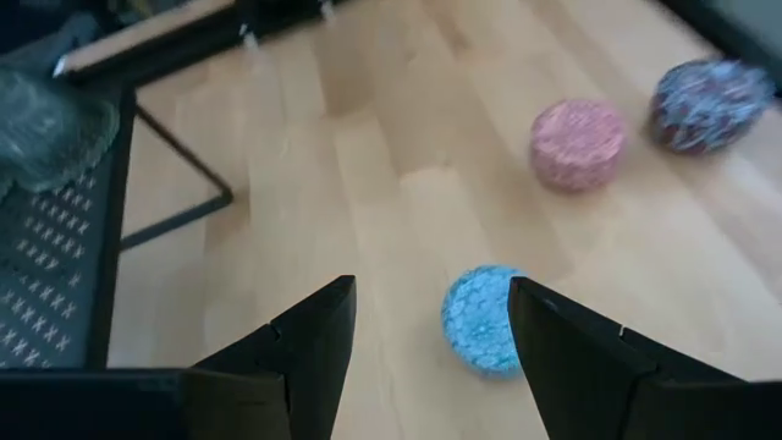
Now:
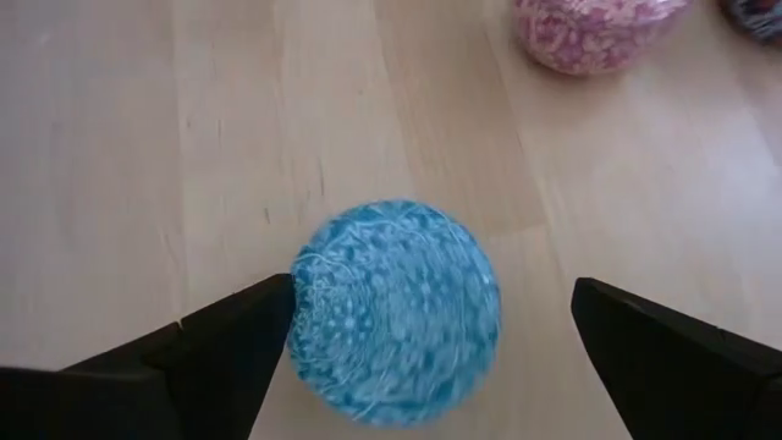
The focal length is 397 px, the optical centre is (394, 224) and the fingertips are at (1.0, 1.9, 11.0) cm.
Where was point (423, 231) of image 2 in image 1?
[503, 279]
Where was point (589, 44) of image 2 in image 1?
[576, 175]
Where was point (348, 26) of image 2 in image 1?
[442, 183]
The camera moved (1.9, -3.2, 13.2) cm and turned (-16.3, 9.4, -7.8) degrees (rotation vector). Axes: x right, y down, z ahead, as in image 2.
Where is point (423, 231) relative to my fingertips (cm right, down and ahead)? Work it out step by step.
In image 1: (503, 279)
Lens distortion: small
Corrected for the turn = (503, 279) rotated by (16.3, -9.4, 7.8) degrees = (434, 175)
Parallax in y = 175 - 231 = -56 px
Pixels from centre = 175 - 224 = -49 px
Depth = (focal length * move down - pixels from centre * move ahead) / parallax = (397 * (-3.2) - (-49) * 13.2) / (-56) = (-1270.4 - (-646.8)) / (-56) = -623.6 / (-56) = 11.1 cm
Right of the camera = (x - centre x) * depth / focal length = (423 - 394) * 11.1 / 397 = 0.8 cm
Down from the camera = (y - centre y) * depth / focal length = (231 - 224) * 11.1 / 397 = 0.2 cm
Offset = (right, down, depth) - fingertips = (0.8, 0.2, 11.1) - (1.0, 1.9, 11.0) = (-0.2, -1.7, 0.1) cm
Is that point where the fingertips would close? maybe
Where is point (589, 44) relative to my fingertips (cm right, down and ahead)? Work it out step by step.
In image 1: (576, 175)
Lens distortion: small
Corrected for the turn = (576, 175) rotated by (16.3, -9.4, 7.8) degrees = (524, 82)
Parallax in x = 524 - 589 = -65 px
Pixels from centre = 524 - 394 = 130 px
Depth = (focal length * move right - pixels from centre * move ahead) / parallax = (397 * 1.9 - 130 * 13.2) / (-65) = (754.3 - 1716) / (-65) = -961.7 / (-65) = 14.8 cm
Right of the camera = (x - centre x) * depth / focal length = (589 - 394) * 14.8 / 397 = 7.3 cm
Down from the camera = (y - centre y) * depth / focal length = (44 - 224) * 14.8 / 397 = -6.7 cm
Offset = (right, down, depth) - fingertips = (7.3, -6.7, 14.8) - (1.0, 1.9, 11.0) = (6.3, -8.6, 3.8) cm
Is that point where the fingertips would close? no
